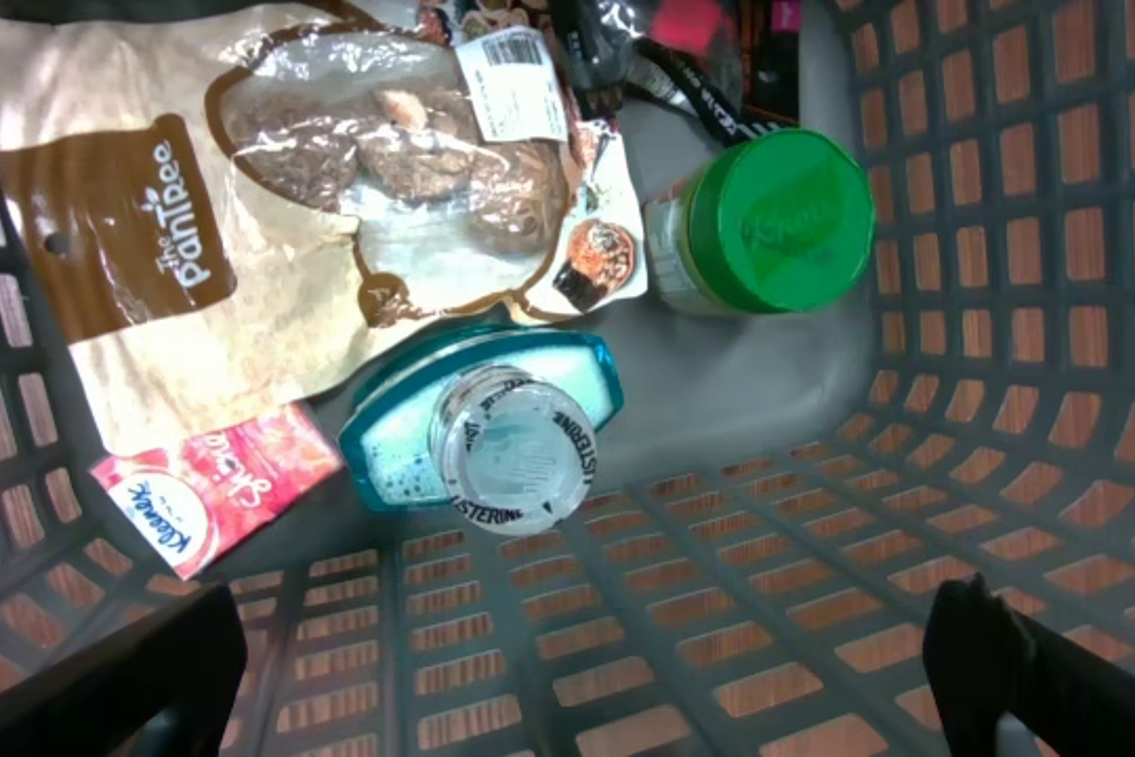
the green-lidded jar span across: 2.4 inches
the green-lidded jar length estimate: 3.6 inches
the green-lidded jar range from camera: 9.5 inches
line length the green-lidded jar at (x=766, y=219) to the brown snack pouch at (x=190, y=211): 8.0 inches
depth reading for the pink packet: 9.8 inches
